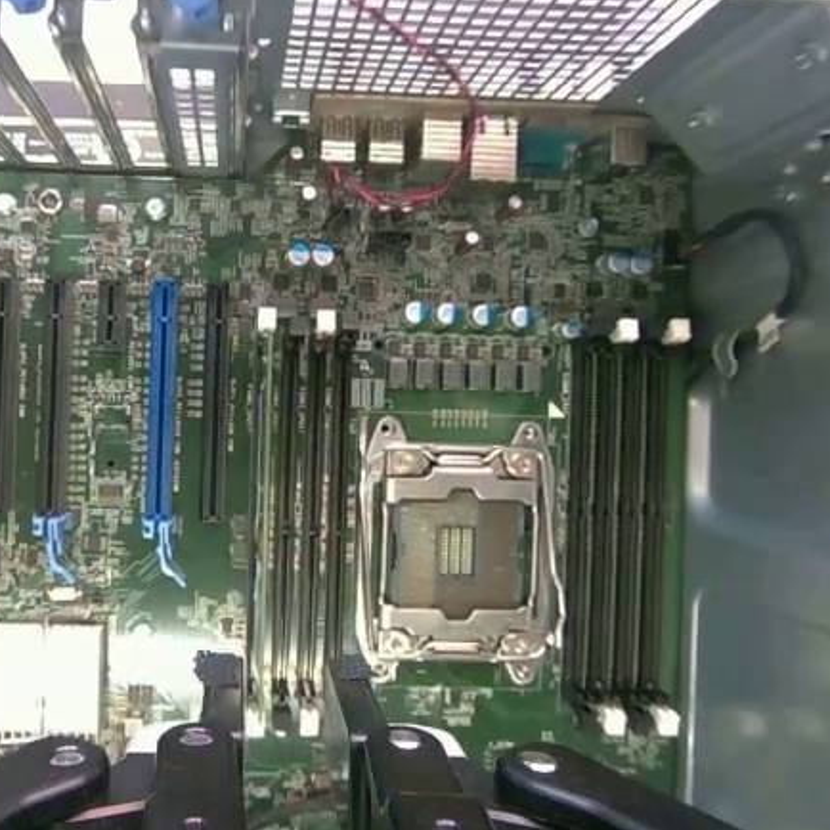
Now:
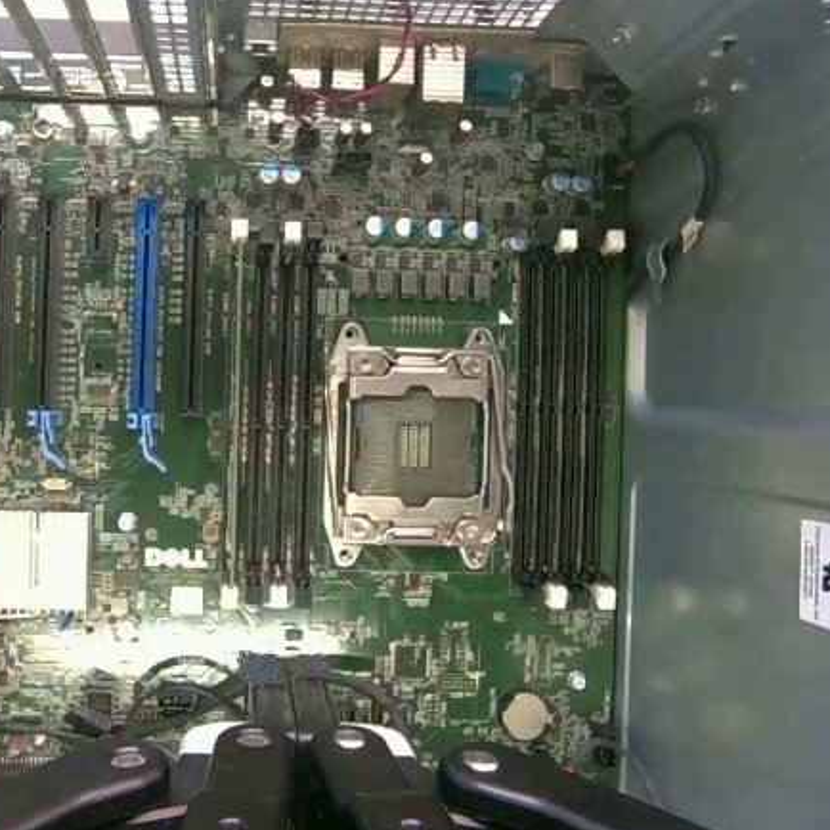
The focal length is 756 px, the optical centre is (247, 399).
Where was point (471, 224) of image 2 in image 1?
[520, 310]
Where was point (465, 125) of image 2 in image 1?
[514, 201]
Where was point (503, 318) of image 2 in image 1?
[554, 411]
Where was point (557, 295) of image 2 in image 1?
[612, 386]
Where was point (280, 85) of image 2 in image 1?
[310, 155]
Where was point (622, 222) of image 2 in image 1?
[685, 309]
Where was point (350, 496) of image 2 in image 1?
[387, 608]
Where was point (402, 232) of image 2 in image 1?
[445, 318]
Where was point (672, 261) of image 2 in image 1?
[743, 355]
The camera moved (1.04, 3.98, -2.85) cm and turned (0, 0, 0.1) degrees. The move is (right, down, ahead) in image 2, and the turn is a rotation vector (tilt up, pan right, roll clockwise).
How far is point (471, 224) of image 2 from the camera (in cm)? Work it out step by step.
Same point in image 1: (520, 310)
Lens distortion: small
With the camera's turn undone = (520, 310) rotated by (0, 0, -0.1) degrees = (520, 310)
Disparity in y = 310 - 224 = 86 px
Pixels from centre = 310 - 399 = -89 px
Depth = (focal length · move down - pixels from centre · move ahead) / disparity = (756 · 3.98 - (-89) · (-2.85)) / 86 = (3008.88 - 253.65) / 86 = 2755.23 / 86 = 32.0 cm
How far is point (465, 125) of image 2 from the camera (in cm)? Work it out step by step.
Same point in image 1: (514, 201)
Lens distortion: small
With the camera's turn undone = (514, 201) rotated by (0, 0, -0.1) degrees = (514, 201)
Disparity in y = 201 - 125 = 76 px
Pixels from centre = 201 - 399 = -198 px
Depth = (focal length · move down - pixels from centre · move ahead) / disparity = (756 · 3.98 - (-198) · (-2.85)) / 76 = (3008.88 - 564.3) / 76 = 2444.58 / 76 = 32.2 cm
